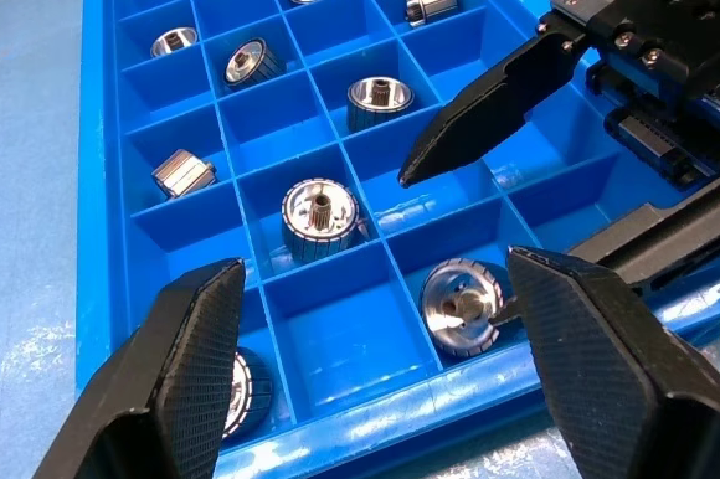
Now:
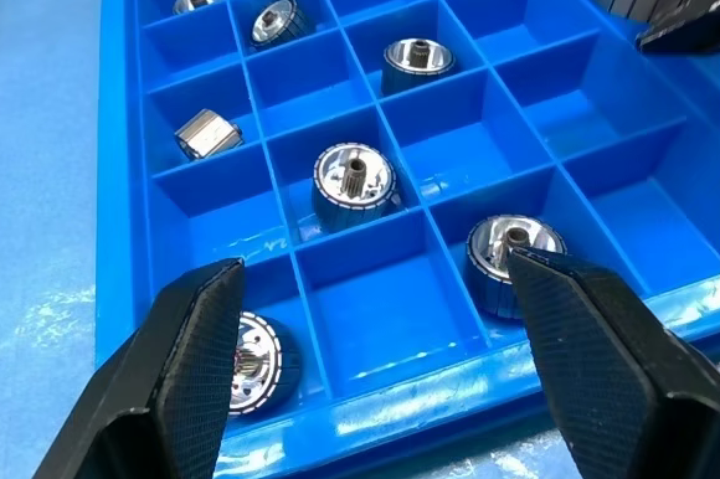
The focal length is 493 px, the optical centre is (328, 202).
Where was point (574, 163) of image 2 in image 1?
[520, 194]
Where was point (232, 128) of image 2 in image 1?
[206, 166]
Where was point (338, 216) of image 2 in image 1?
[305, 249]
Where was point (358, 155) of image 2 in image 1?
[321, 190]
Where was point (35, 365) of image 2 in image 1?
[20, 400]
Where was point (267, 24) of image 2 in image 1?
[239, 65]
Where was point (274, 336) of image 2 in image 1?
[245, 366]
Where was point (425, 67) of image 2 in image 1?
[386, 105]
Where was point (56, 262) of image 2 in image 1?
[40, 298]
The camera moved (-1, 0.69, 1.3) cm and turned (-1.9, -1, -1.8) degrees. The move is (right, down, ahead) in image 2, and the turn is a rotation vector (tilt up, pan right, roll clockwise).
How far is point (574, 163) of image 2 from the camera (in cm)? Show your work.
Same point in image 1: (520, 194)
Lens distortion: small
Without the rotation = (520, 194) rotated by (1.9, 1, 1.8) degrees = (531, 184)
Disparity in x = 531 - 574 = -43 px
Pixels from centre = 531 - 328 = 203 px
Depth = (focal length * move right - pixels from centre * move ahead) / disparity = (493 * (-1) - 203 * 1.3) / (-43) = (-493 - 263.9) / (-43) = -756.9 / (-43) = 17.6 cm
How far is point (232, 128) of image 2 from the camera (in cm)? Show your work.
Same point in image 1: (206, 166)
Lens distortion: small
Without the rotation = (206, 166) rotated by (1.9, 1, 1.8) degrees = (216, 146)
Disparity in y = 146 - 128 = 18 px
Pixels from centre = 146 - 202 = -56 px
Depth = (focal length * move down - pixels from centre * move ahead) / disparity = (493 * 0.69 - (-56) * 1.3) / 18 = (340.17 - (-72.8)) / 18 = 412.97 / 18 = 22.9 cm
